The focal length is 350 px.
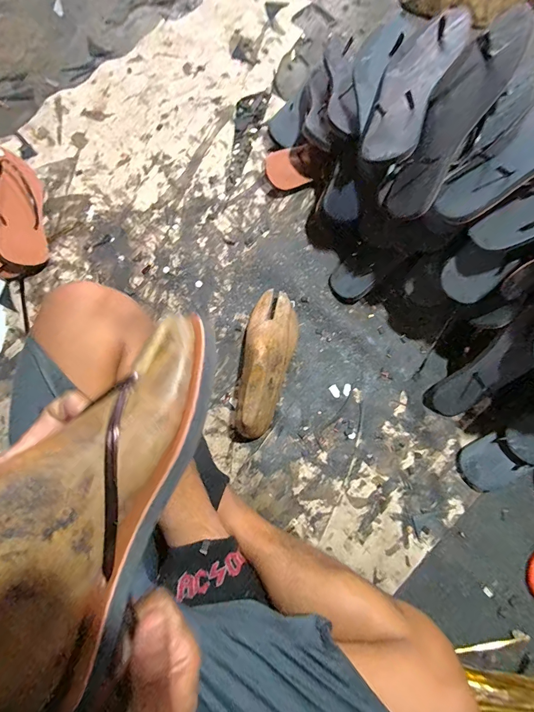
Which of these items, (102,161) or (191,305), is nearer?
(191,305)

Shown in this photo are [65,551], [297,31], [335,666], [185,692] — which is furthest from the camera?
[297,31]

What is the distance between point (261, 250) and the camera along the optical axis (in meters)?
0.651

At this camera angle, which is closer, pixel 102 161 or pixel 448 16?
pixel 448 16

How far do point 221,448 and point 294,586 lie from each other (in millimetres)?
216

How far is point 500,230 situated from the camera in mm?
448

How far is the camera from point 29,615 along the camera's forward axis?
0.603 feet

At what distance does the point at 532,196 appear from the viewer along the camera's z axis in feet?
1.421

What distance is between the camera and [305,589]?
42.5 cm

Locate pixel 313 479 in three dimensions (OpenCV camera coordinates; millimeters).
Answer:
(74, 193, 555)

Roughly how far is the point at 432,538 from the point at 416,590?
8.0cm

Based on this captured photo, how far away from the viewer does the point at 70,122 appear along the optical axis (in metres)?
0.704

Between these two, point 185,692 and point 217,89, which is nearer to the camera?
point 185,692

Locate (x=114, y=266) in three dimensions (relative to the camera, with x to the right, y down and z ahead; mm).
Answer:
(-274, -162, 636)

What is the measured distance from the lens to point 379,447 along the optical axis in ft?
1.889

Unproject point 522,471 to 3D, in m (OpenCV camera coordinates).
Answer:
(0.381, 0.173, 0.529)

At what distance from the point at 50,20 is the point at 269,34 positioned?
19.07 inches

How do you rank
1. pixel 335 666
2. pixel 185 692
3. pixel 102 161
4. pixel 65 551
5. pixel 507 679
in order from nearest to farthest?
pixel 65 551
pixel 185 692
pixel 335 666
pixel 507 679
pixel 102 161

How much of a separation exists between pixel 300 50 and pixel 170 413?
36.56 inches

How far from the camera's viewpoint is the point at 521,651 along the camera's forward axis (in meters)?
0.492

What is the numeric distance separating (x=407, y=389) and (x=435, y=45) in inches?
19.69

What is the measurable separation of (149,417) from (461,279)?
470mm

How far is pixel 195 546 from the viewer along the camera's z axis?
1.423ft
